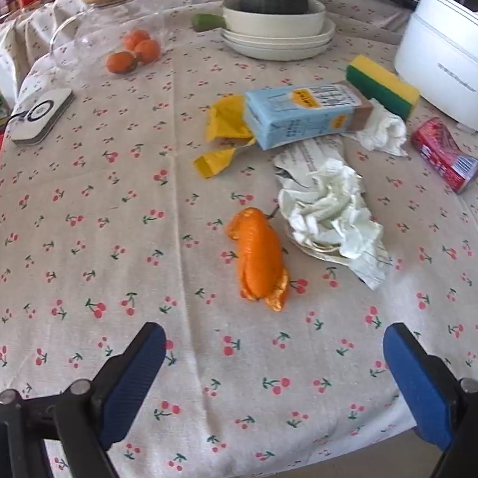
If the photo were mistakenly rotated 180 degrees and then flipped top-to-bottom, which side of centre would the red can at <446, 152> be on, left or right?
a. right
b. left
b

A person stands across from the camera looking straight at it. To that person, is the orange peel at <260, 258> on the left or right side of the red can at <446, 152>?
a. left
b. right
b

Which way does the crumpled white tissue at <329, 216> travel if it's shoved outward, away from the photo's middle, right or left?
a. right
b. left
a

